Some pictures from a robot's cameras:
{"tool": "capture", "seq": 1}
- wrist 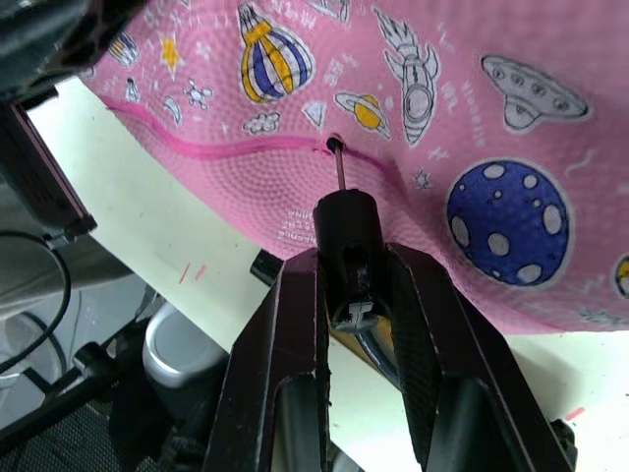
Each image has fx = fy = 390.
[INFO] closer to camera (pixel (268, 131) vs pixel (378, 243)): Pixel (378, 243).
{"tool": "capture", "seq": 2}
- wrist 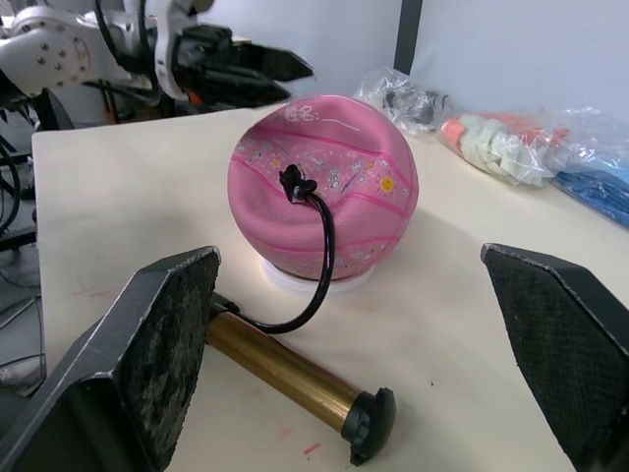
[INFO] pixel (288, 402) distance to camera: 259 mm.
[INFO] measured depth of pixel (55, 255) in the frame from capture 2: 381 mm.
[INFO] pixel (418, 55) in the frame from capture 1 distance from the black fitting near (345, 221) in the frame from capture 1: 40 mm.
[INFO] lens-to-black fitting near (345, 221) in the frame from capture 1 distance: 95 mm.
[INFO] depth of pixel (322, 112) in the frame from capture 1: 111 mm.
